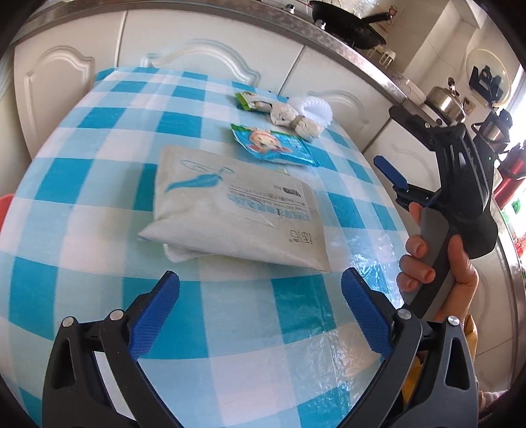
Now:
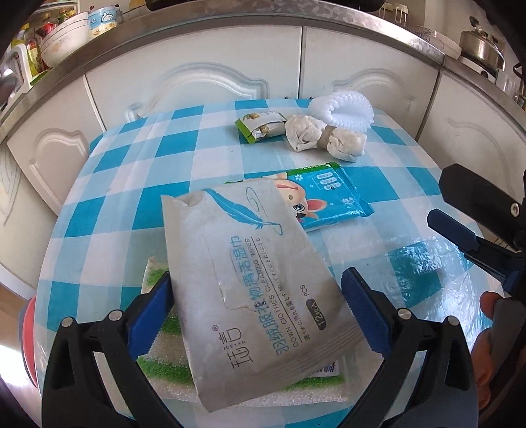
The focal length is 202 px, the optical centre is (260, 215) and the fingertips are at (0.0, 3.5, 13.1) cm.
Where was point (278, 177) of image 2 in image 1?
[264, 130]
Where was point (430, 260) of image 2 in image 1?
[358, 211]
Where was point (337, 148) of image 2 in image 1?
[302, 129]
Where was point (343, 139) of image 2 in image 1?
[308, 124]
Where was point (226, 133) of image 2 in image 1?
[227, 99]
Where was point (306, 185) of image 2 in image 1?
[281, 140]
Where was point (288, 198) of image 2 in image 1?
[270, 142]
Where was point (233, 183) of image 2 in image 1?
[235, 126]
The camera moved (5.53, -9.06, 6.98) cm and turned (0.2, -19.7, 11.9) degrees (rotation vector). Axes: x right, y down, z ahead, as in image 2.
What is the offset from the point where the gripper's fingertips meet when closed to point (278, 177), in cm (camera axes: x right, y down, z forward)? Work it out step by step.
Match in image 1: (264, 130)
Lens distortion: too large to triangulate
Estimated depth ≈ 18.2 cm
Right of the camera = (x - centre x) × depth / focal length = (278 - 260) × 18.2 / 202 = 1.6 cm
Down from the camera = (y - centre y) × depth / focal length = (177 - 215) × 18.2 / 202 = -3.4 cm
From the fingertips = (right, down, depth) - fingertips = (1.6, -3.4, 18.2) - (0.0, 3.5, 13.1) = (1.6, -6.9, 5.1) cm
Between the fingers? no
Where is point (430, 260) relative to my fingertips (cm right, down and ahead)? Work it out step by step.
Match in image 1: (358, 211)
Lens distortion: too large to triangulate
Estimated depth ≈ 14.3 cm
Right of the camera ≈ 16.9 cm
Down from the camera ≈ 4.5 cm
From the fingertips = (right, down, depth) - fingertips = (16.9, 4.5, 14.3) - (0.0, 3.5, 13.1) = (16.9, 1.0, 1.2) cm
Between the fingers? no
